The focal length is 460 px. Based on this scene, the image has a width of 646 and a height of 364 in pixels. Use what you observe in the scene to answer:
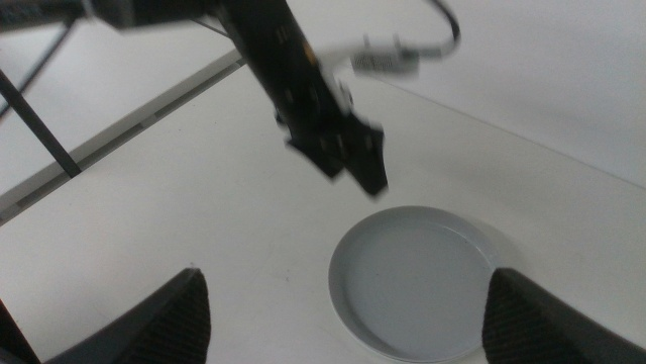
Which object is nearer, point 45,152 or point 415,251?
point 415,251

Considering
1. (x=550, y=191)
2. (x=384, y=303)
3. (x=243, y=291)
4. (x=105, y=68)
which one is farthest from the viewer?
(x=105, y=68)

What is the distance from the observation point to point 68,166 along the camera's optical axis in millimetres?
653

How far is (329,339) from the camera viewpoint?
46.4cm

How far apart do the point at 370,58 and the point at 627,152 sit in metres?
0.340

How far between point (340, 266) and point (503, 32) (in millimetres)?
337

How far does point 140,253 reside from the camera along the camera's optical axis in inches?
22.27

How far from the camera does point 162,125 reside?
731 millimetres

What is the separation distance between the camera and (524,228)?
527 millimetres

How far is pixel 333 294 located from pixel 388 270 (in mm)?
69

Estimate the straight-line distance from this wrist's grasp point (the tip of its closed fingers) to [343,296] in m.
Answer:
0.382

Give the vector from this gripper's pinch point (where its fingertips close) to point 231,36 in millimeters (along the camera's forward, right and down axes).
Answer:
(217, -70, -140)

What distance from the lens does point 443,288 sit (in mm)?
485

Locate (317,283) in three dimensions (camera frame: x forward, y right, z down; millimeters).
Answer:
(508, 1, 111)

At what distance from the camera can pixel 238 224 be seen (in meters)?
0.575

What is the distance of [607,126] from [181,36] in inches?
29.42

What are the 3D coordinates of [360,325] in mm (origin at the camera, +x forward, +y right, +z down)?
(467, 46, 144)

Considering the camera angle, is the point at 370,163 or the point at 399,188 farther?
the point at 399,188

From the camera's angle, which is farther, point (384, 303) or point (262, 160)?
point (262, 160)

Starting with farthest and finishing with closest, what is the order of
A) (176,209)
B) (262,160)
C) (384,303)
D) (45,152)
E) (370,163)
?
(45,152) > (262,160) > (176,209) > (384,303) > (370,163)

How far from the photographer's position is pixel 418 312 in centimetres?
46.9

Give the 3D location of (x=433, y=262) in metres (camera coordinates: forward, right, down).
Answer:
(0.508, 0.130, 0.087)

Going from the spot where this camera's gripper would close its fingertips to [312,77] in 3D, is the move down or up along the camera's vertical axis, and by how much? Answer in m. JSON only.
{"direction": "up", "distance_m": 0.117}

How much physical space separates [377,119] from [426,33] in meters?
0.137

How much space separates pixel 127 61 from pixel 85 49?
0.400 ft

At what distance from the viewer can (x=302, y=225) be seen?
0.564 meters

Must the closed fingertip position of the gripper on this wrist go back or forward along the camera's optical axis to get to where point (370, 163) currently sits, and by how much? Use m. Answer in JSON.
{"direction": "forward", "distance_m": 0.264}
